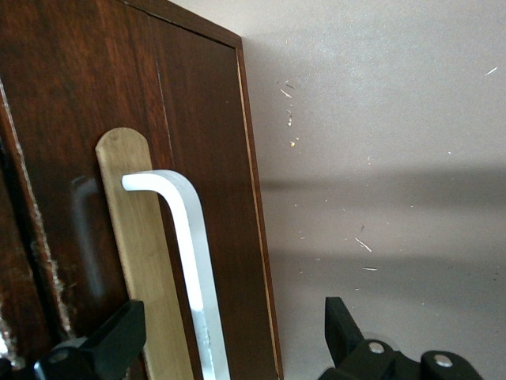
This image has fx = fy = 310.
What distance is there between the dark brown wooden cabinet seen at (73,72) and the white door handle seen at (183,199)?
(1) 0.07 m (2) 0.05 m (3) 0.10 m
1
